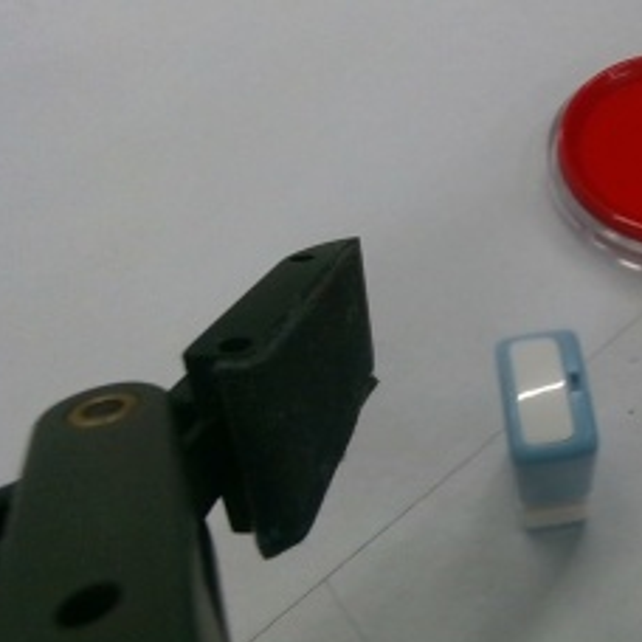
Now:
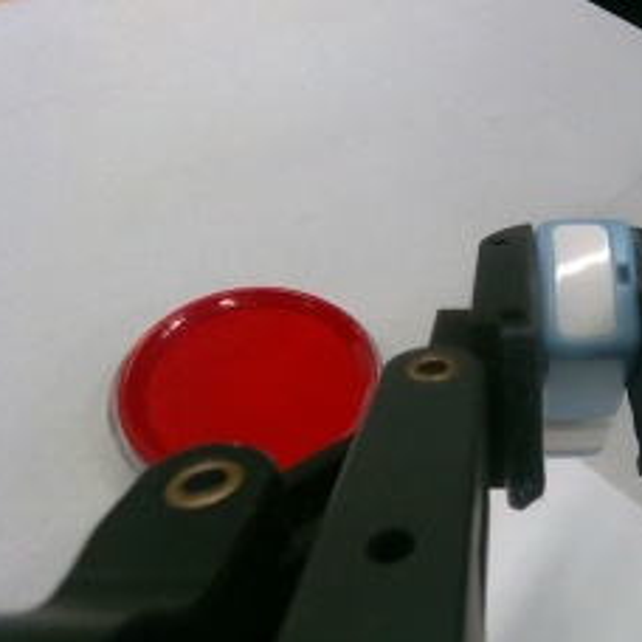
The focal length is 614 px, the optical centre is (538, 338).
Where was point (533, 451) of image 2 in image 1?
on the gripper
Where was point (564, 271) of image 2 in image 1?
moved
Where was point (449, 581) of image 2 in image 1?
on the gripper
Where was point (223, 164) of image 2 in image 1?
out of view
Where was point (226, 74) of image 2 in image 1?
out of view
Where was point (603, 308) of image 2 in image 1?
moved
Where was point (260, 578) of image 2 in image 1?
on the gripper
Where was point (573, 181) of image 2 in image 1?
out of view
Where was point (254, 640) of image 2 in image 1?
on the gripper
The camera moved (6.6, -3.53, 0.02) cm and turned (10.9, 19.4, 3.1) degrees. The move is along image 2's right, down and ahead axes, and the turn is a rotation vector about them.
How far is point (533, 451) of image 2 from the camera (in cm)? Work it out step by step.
Match in image 1: it moves with the camera, so can't triangulate
Depth by eye ≈ 9.0 cm
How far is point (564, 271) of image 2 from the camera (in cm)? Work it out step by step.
Match in image 1: it moved, so can't triangulate
Depth by eye ≈ 10.4 cm
